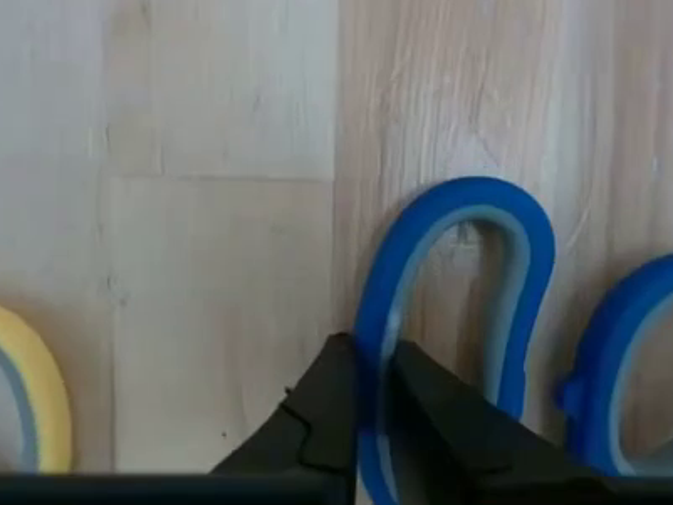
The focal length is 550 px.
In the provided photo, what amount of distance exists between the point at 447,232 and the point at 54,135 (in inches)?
2.74

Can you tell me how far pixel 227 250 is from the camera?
0.310 ft

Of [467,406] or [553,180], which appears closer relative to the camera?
[467,406]

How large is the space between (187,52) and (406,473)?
0.249ft

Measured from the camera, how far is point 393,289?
94 millimetres

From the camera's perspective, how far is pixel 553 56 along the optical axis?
0.093 meters

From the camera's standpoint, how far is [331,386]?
0.081 metres

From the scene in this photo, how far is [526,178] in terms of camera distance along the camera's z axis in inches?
3.77

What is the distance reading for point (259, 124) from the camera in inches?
3.62

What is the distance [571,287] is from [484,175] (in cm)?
2.6

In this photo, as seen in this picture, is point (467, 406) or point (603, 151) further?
point (603, 151)

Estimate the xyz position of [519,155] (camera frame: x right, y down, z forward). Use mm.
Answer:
(31, -17, 95)

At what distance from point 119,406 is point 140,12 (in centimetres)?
6.8

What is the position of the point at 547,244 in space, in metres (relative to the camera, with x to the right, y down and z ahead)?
(0.037, -0.001, 0.096)

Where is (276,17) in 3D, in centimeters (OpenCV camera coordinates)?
(-1.0, -3.8, 9.0)

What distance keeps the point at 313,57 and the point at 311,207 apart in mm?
25

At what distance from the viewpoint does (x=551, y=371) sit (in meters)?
0.102

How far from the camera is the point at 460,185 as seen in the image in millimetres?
93

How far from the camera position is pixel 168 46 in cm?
8.9
